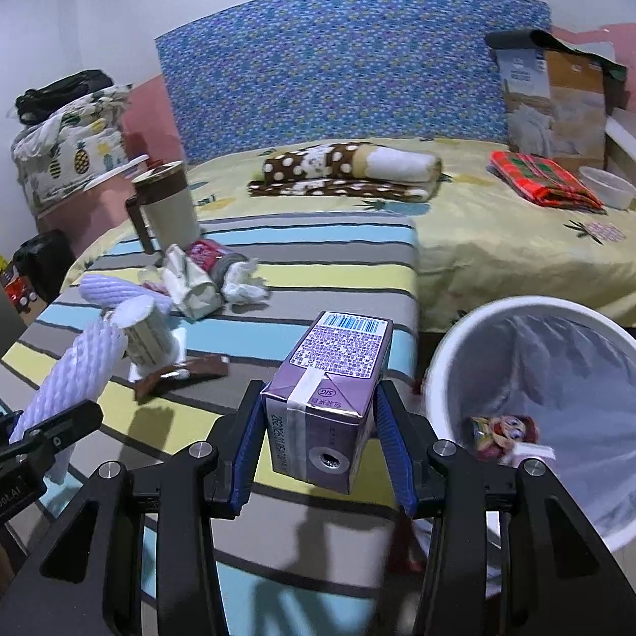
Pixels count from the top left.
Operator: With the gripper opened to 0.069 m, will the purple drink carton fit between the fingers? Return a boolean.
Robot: True
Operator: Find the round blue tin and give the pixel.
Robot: This photo doesn't show any round blue tin.
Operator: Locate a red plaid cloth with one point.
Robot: column 544, row 184
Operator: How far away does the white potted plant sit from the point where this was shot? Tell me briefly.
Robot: The camera can't see the white potted plant from here.
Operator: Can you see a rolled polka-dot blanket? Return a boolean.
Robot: True
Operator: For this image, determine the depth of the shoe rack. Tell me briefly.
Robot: I don't see a shoe rack.
